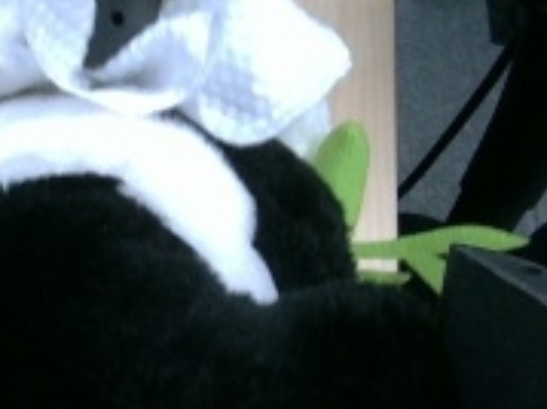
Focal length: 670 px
Operator: Which is farther from the spot the photo was taken from, the point at [84, 285] or the point at [264, 154]?
Robot: The point at [264, 154].
Operator: Is the point at [521, 157] further away from the camera than the point at [398, 352]? Return a boolean.
Robot: True
Operator: Camera-to-point at [123, 199] range?
Robot: 11.8 centimetres.
Operator: Work out how far the point at [114, 398] is from the camera's viewpoint.
Robot: 9.8 centimetres.
Operator: the depth at the point at [346, 309]?
Robot: 9.2 centimetres.
Operator: If you measured straight from the point at [84, 285] to the point at [398, 352] with a ruler, what would you get?
Robot: 5.0 centimetres.
